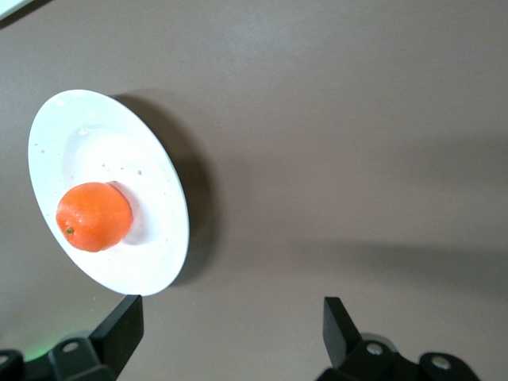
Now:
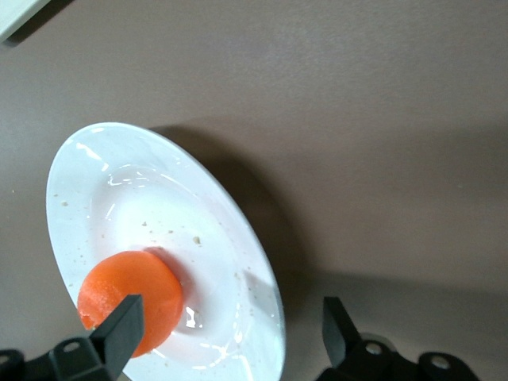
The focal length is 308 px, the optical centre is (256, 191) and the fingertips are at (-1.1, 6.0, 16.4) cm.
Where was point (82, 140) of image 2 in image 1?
[60, 102]
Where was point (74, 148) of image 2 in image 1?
[53, 107]
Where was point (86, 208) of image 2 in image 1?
[59, 154]
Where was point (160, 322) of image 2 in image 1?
[115, 225]
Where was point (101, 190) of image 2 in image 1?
[72, 139]
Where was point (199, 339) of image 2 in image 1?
[141, 245]
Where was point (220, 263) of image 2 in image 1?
[157, 195]
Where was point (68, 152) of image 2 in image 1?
[48, 110]
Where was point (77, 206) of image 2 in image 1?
[52, 153]
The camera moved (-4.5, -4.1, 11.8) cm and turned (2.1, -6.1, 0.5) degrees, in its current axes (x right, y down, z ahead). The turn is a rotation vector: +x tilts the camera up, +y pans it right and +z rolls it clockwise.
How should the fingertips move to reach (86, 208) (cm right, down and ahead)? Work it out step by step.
Match in image 1: (59, 154)
Lens distortion: small
Corrected for the turn = (59, 154) rotated by (-2.1, 6.1, -0.5) degrees = (103, 169)
Parallax in y = 169 − 208 = -39 px
Pixels from centre = 169 − 191 = -22 px
Depth = (focal length × move down − pixels from centre × move ahead) / parallax = (308 × (-4.1) − (-22) × 11.8) / (-39) = (-1262.8 − (-259.6)) / (-39) = -1003.2 / (-39) = 25.7 cm
Right of the camera ≈ -14.4 cm
Down from the camera ≈ 1.4 cm
Offset = (right, down, depth) − fingertips = (-14.4, 1.4, 25.7) − (-1.1, 6.0, 16.4) = (-13.3, -4.6, 9.3) cm
Between the fingers? no
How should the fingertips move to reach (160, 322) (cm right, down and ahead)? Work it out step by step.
Match in image 1: (115, 225)
Lens distortion: small
Corrected for the turn = (115, 225) rotated by (-2.1, 6.1, -0.5) degrees = (153, 236)
Parallax in y = 236 − 322 = -86 px
Pixels from centre = 236 − 191 = 45 px
Depth = (focal length × move down − pixels from centre × move ahead) / parallax = (308 × (-4.1) − 45 × 11.8) / (-86) = (-1262.8 − 531) / (-86) = -1793.8 / (-86) = 20.9 cm
Right of the camera = (x − centre x) × depth / focal length = (160 − 256) × 20.9 / 308 = -6.5 cm
Down from the camera = (y − centre y) × depth / focal length = (322 − 191) × 20.9 / 308 = 8.9 cm
Offset = (right, down, depth) − fingertips = (-6.5, 8.9, 20.9) − (-1.1, 6.0, 16.4) = (-5.4, 2.9, 4.5) cm
Between the fingers? no
